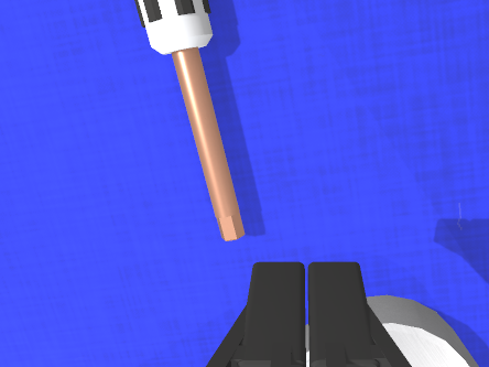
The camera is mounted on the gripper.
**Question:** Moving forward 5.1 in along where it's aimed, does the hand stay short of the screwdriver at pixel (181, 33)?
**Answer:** nope

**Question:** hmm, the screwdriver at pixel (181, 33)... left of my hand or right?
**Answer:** left

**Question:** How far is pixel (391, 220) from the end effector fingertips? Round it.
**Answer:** 0.10 m

